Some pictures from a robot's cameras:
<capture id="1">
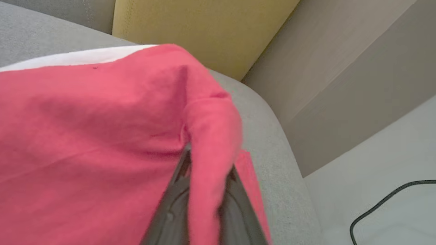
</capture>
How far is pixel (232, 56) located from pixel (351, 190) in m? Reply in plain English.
Straight-line distance, pixel (232, 56) to pixel (351, 190): 0.404 m.
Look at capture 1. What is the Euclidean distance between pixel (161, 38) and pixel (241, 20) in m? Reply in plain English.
The vector from pixel (161, 38) to pixel (241, 20) has a length of 0.152 m.
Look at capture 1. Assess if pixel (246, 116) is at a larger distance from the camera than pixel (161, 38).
No.
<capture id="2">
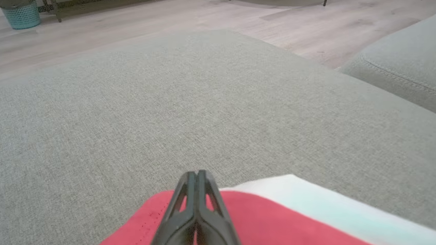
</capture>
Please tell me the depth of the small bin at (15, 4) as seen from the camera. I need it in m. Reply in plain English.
The estimated depth of the small bin at (15, 4) from the camera is 1.452 m.
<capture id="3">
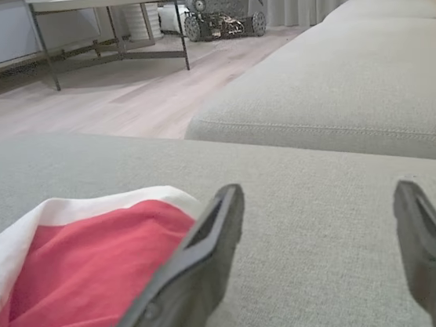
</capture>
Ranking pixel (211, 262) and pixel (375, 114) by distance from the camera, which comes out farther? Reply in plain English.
Ranking pixel (211, 262) and pixel (375, 114) by depth, the farther comes out as pixel (375, 114).
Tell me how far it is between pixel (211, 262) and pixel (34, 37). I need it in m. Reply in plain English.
The 3D distance between pixel (211, 262) and pixel (34, 37) comes to 2.843 m.
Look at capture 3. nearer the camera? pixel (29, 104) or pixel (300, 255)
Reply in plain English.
From the camera's viewpoint, the closer of pixel (29, 104) and pixel (300, 255) is pixel (300, 255).
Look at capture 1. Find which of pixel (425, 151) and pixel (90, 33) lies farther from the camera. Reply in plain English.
Of pixel (425, 151) and pixel (90, 33), the one with the larger depth is pixel (425, 151).
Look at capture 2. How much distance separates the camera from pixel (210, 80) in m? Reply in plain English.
The depth of pixel (210, 80) is 0.306 m.
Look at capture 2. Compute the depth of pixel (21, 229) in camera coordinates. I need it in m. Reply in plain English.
Relative to the camera, pixel (21, 229) sits at a depth of 0.153 m.
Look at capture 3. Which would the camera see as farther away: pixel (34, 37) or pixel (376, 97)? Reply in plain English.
Of the pair pixel (34, 37) and pixel (376, 97), the one farther out is pixel (34, 37).
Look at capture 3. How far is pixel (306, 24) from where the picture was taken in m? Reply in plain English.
Pixel (306, 24) sits 3.712 m from the camera.
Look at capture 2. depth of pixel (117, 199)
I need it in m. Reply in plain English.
The camera depth at pixel (117, 199) is 0.169 m.
